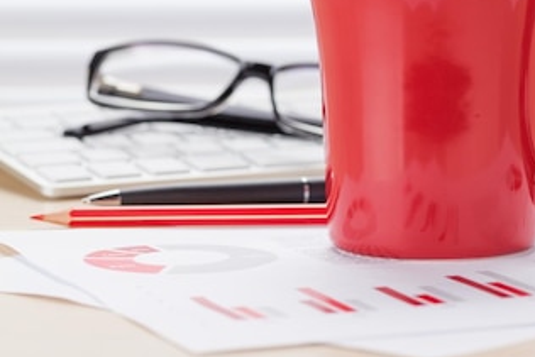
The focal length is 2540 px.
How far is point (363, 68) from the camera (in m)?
0.82
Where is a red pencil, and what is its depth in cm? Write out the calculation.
Location: (192, 215)
Edge pixels: (33, 215), (327, 215)
Apparent span = 327 - 33 = 294 px
Real span ≈ 10.1 cm
Distance = focal length · real span / apparent span = 2540 · 10.1 / 294 = 87.3 cm
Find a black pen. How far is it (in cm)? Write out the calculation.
Location: (219, 193)
Edge pixels: (85, 198), (325, 192)
Apparent span = √((325 - 85)² + (198 - 192)²) = 240 px
Real span ≈ 8.5 cm
Distance = focal length · real span / apparent span = 2540 · 8.5 / 240 = 90.0 cm
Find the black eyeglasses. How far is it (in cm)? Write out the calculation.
Location: (200, 88)
Edge pixels: (88, 78), (319, 98)
Apparent span = √((319 - 88)² + (98 - 78)²) = 232 px
Real span ≈ 10.6 cm
Distance = focal length · real span / apparent span = 2540 · 10.6 / 232 = 116.1 cm
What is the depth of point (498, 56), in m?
0.82
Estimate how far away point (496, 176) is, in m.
0.82
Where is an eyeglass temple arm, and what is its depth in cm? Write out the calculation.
Location: (200, 120)
Edge pixels: (65, 129), (275, 120)
Apparent span = √((275 - 65)² + (129 - 120)²) = 210 px
Real span ≈ 8.9 cm
Distance = focal length · real span / apparent span = 2540 · 8.9 / 210 = 107.6 cm
